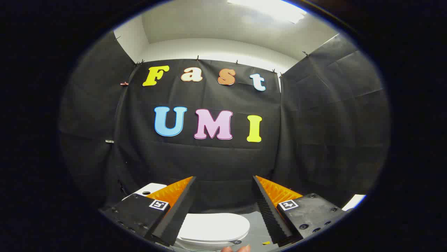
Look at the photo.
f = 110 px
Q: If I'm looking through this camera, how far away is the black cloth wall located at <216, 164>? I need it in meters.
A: The black cloth wall located at <216, 164> sits about 0.964m away.
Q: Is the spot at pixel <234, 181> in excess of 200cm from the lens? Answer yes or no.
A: No.
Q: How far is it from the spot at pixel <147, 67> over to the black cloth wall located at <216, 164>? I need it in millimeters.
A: Straight line: 1599mm.
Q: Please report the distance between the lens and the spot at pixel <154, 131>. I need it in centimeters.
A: Depth: 88.9cm.
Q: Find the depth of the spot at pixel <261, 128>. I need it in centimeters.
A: 112.2cm from the camera.
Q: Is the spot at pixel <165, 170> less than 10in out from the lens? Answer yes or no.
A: No.
